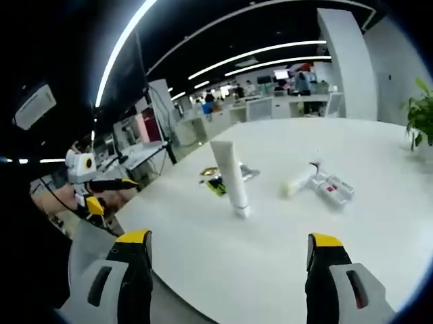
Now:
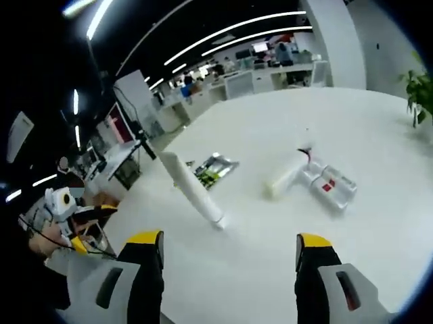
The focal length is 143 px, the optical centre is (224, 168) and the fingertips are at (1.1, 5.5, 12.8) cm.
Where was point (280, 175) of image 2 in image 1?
[294, 180]
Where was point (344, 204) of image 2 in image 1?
[343, 201]
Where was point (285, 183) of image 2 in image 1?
[297, 186]
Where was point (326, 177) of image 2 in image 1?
[330, 182]
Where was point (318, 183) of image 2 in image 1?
[324, 186]
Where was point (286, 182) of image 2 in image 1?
[299, 185]
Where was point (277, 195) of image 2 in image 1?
[290, 194]
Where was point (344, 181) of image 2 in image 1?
[344, 186]
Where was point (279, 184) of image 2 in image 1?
[293, 186]
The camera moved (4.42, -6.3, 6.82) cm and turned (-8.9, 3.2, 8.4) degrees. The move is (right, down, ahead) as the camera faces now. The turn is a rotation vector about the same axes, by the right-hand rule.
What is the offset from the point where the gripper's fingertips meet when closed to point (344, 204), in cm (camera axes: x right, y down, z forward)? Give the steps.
Same point in image 1: (343, 201)
Lens distortion: too large to triangulate
Depth ≈ 17.4 cm
Right of the camera ≈ 20.3 cm
Down from the camera ≈ 6.0 cm
Offset = (right, down, depth) − fingertips = (20.3, 6.0, 17.4) − (1.1, 5.5, 12.8) = (19.2, 0.5, 4.6) cm
Between the fingers? no
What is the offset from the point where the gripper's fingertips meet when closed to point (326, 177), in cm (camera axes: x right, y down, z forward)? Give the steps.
Same point in image 1: (330, 182)
Lens distortion: noticeable, but triangulation still works here
Corrected for the turn = (330, 182) rotated by (8.9, -3.2, -8.4) degrees = (318, 145)
Parallax in y = 145 − 177 = -32 px
Pixels from centre = 145 − 168 = -23 px
Depth = (focal length × move down − pixels from centre × move ahead) / parallax = (143 × (-6.3) − (-23) × 6.82) / (-32) = (-900.9 − (-156.86)) / (-32) = -744.04 / (-32) = 23.3 cm
Right of the camera ≈ 20.2 cm
Down from the camera ≈ 1.6 cm
Offset = (right, down, depth) − fingertips = (20.2, 1.6, 23.3) − (1.1, 5.5, 12.8) = (19.1, -3.9, 10.5) cm
Between the fingers? no
